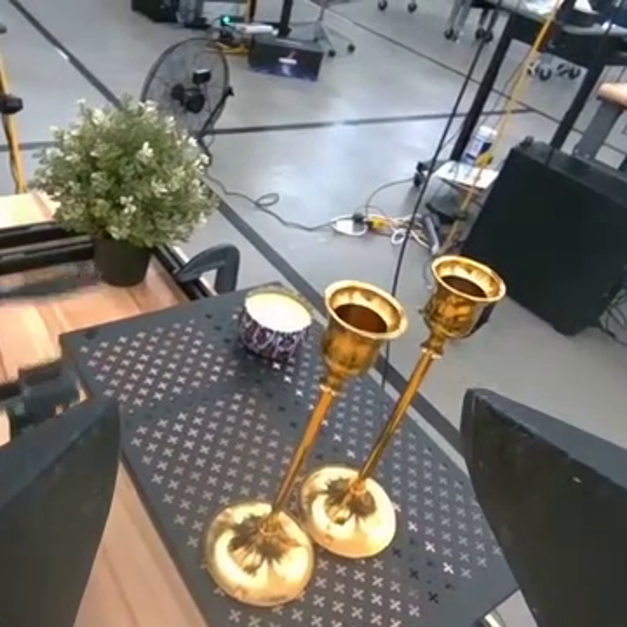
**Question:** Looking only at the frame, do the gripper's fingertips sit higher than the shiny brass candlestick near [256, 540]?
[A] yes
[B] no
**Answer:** A

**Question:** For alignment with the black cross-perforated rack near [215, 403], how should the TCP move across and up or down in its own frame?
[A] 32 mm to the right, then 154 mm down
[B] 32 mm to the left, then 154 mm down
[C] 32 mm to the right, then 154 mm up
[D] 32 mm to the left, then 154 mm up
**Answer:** B

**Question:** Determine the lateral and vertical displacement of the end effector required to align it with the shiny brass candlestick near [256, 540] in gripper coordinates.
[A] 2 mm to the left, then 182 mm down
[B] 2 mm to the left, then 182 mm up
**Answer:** A

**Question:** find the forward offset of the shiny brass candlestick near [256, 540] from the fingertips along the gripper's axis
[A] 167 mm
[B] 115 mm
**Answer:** A

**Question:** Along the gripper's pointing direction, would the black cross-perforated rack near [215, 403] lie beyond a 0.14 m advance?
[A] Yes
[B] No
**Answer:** A

